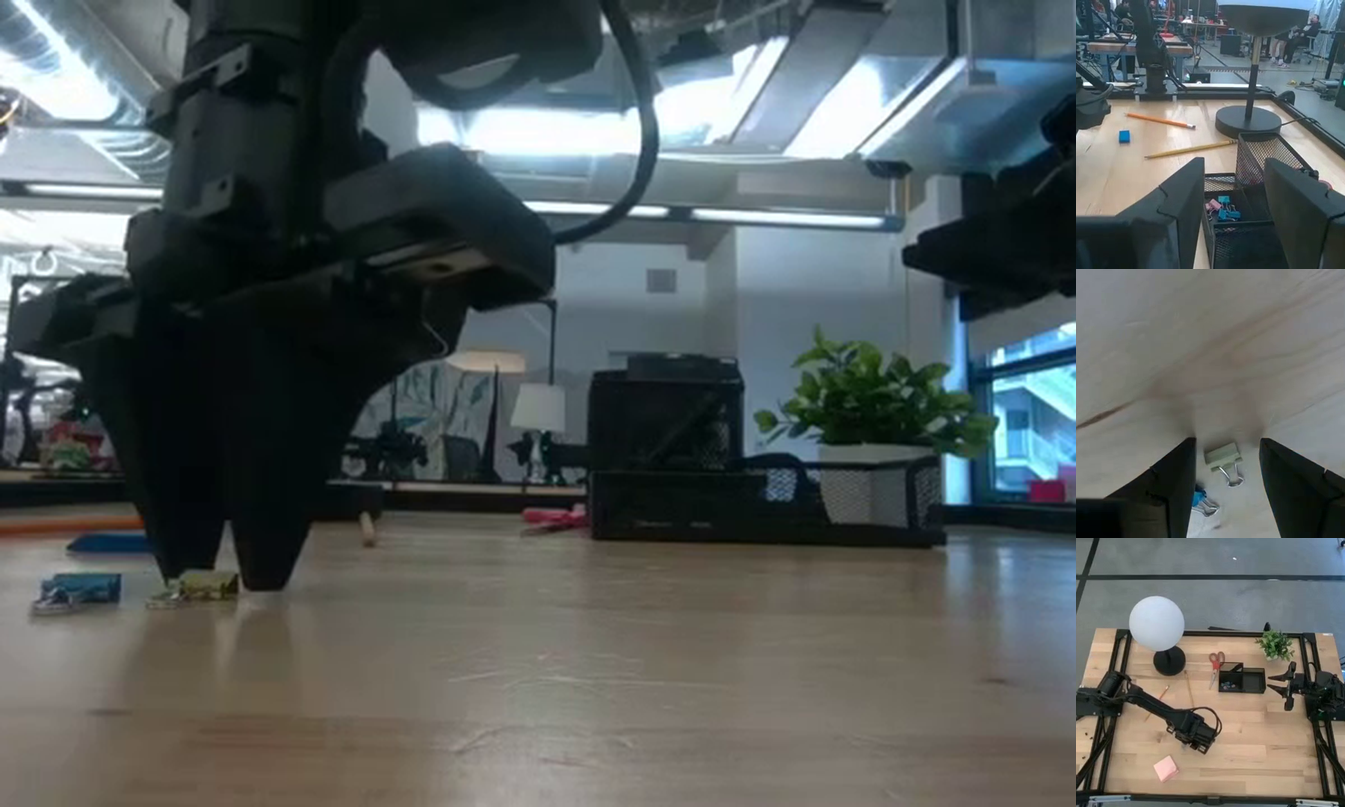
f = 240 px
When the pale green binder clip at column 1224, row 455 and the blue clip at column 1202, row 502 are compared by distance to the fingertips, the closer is the pale green binder clip.
